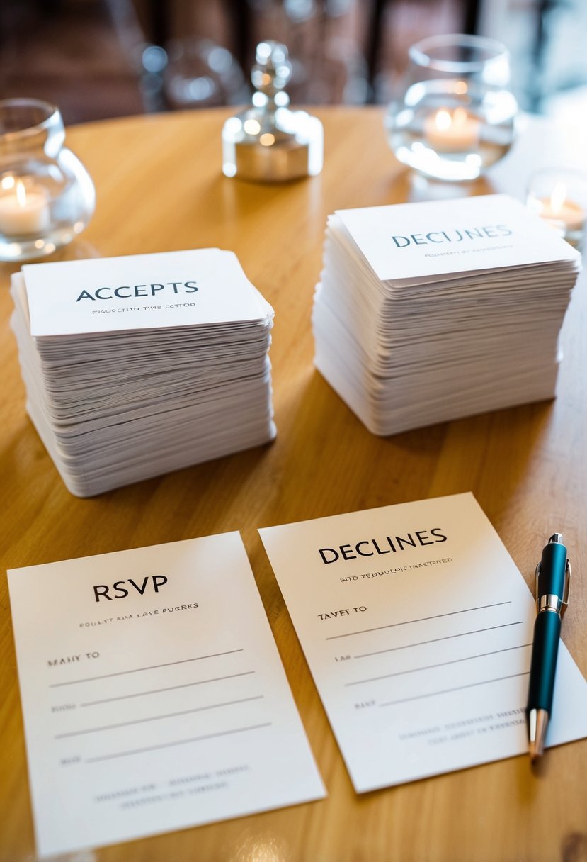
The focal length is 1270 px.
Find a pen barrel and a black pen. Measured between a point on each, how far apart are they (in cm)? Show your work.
Pen barrel: at (544, 661), depth ≈ 60.1 cm
Black pen: at (546, 638), depth ≈ 61.2 cm
Gap across the image ≈ 1.0 cm
Depth gap = 61.2 - 60.1 = 1.1 cm
Total distance = √(gap across the image² + depth gap²) = √(1.0² + 1.1²) = 1.5 cm
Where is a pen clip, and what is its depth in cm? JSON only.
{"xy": [566, 589], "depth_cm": 64.8}
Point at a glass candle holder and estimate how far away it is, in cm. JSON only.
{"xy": [452, 108], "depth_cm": 97.7}
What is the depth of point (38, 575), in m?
0.65
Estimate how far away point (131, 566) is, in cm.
65.5
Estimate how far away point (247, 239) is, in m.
0.92
